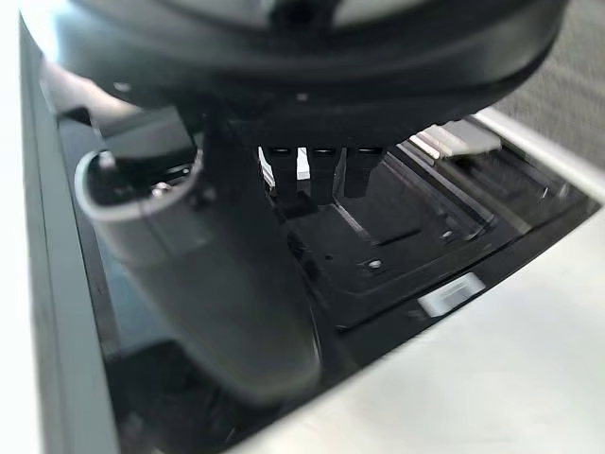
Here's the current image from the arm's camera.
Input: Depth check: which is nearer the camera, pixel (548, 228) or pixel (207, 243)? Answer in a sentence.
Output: Between pixel (548, 228) and pixel (207, 243), the one closer to the camera is pixel (207, 243).
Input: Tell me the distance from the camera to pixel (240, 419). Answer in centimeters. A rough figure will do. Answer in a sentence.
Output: From the viewpoint of this photo, pixel (240, 419) is 9cm away.
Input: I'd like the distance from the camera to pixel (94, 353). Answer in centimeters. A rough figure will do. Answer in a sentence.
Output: Relative to the camera, pixel (94, 353) sits at a depth of 10cm.
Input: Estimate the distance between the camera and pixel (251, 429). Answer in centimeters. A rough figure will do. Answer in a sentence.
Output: The camera's distance to pixel (251, 429) comes out to 9cm.
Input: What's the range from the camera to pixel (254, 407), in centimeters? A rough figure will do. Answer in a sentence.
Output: Pixel (254, 407) lies at roughly 9cm from the camera.
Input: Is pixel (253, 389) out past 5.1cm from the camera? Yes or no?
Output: Yes
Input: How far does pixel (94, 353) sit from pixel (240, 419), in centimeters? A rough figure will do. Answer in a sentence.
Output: As the crow flies, pixel (240, 419) to pixel (94, 353) is 5cm.
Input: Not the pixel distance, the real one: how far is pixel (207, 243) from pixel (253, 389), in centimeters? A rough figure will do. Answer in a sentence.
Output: The segment joining pixel (207, 243) and pixel (253, 389) has a length of 5cm.
